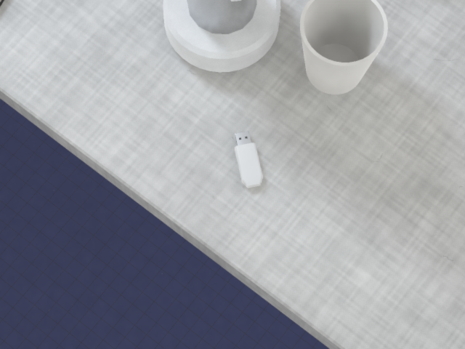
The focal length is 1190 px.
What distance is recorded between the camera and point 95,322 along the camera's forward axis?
1.869 m

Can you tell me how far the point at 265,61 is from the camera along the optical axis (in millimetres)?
1041

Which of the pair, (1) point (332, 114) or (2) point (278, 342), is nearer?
(1) point (332, 114)

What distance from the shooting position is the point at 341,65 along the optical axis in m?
0.950

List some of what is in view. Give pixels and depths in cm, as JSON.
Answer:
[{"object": "cup", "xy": [341, 41], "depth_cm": 103.9}]

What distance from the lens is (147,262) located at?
6.240 feet

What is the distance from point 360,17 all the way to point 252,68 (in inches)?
4.17

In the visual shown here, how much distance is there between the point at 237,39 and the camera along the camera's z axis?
3.311 feet

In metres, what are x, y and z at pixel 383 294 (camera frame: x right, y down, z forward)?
(0.123, 0.098, 0.973)

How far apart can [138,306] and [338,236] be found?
0.933m

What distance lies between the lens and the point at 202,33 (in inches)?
39.79

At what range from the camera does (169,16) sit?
1.016 meters

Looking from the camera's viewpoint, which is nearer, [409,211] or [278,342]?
[409,211]

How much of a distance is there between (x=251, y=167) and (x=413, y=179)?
0.138 meters

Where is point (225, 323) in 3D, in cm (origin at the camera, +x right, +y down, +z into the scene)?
(-1.1, 23.4, 187.1)

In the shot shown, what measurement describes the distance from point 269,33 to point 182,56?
0.079 metres

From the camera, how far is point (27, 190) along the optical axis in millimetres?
1940
